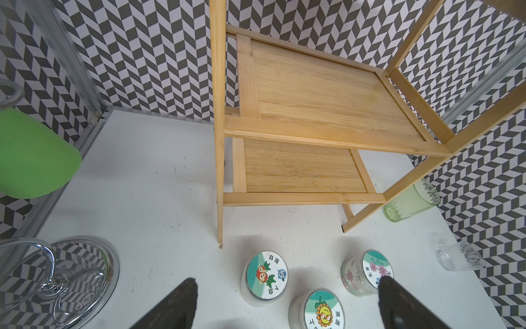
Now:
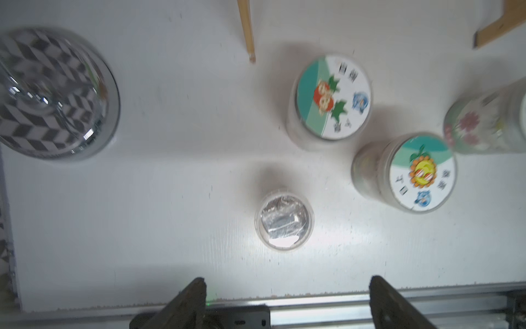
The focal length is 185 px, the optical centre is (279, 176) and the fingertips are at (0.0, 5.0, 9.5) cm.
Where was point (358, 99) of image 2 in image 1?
[280, 273]
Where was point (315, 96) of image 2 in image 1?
[257, 273]
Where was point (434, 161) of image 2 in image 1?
[329, 306]
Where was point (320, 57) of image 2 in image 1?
[259, 252]
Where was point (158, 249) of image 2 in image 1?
out of view
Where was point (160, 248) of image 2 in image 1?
out of view
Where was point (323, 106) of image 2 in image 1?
[262, 279]
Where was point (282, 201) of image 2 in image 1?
out of view
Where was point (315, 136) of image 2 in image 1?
[257, 299]
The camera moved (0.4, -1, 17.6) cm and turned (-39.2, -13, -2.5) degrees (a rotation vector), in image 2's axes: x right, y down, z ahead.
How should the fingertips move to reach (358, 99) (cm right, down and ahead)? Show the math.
Same point in image 1: (280, 273)
Lens distortion: small, but non-square pixels can throw off triangulation
Depth: about 18.6 cm
Right of the camera: about 8.0 cm
Down from the camera: about -7.3 cm
Offset = (right, down, depth) - fingertips = (8.0, -7.3, 18.6) - (0.0, 5.0, 9.5) = (8.0, -12.3, 9.1) cm
Between the fingers? no
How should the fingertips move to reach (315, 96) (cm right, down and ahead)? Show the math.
Same point in image 1: (257, 273)
Lens distortion: small, but non-square pixels can throw off triangulation
Depth: about 18.0 cm
Right of the camera: about 3.6 cm
Down from the camera: about -7.4 cm
Offset = (right, down, depth) - fingertips = (3.6, -7.4, 18.0) - (0.0, 5.0, 9.5) = (3.6, -12.4, 8.5) cm
Between the fingers? no
